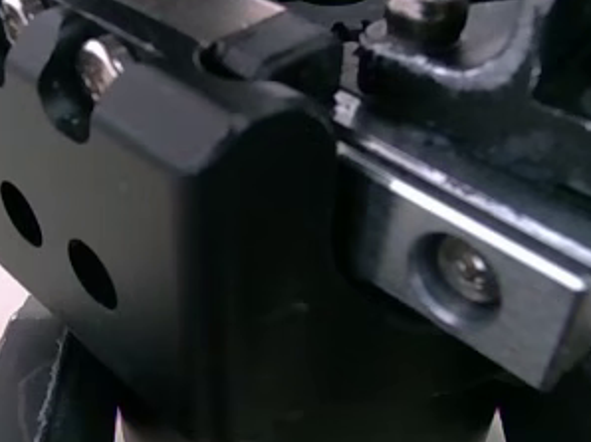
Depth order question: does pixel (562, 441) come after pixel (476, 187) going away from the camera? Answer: yes
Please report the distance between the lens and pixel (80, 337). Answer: about 66 millimeters
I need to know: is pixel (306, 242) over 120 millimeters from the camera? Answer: no
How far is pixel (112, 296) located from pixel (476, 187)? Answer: about 29 millimeters
